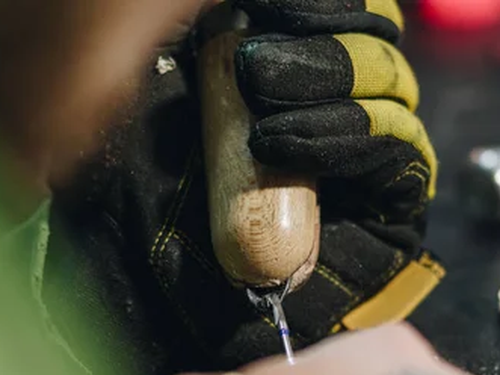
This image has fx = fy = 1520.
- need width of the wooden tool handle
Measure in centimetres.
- 2.6 centimetres
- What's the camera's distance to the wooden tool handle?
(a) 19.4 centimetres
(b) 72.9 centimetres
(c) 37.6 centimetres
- c
